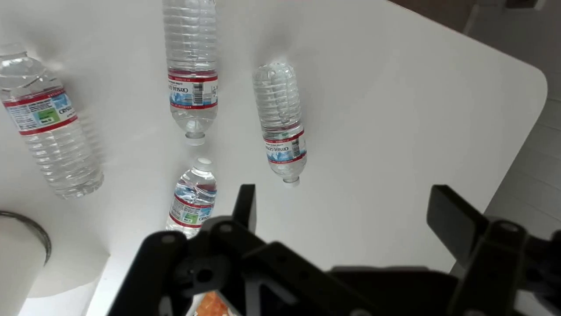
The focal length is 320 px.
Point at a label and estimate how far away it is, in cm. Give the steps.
Location: (41, 113)
Endpoints: (37, 95), (45, 131)
Apparent size = sqrt((45 - 37)^2 + (131 - 95)^2) = 37 px
Real size ≈ 4.2 cm
Depth = focal length * real size / apparent size = 320 * 4.2 / 37 = 36.3 cm
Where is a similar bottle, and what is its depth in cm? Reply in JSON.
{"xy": [275, 88], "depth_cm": 44.5}
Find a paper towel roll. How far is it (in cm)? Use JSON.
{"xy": [22, 247], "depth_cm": 45.7}
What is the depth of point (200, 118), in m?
0.44
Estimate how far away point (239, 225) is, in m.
0.12
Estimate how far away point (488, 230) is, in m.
0.12
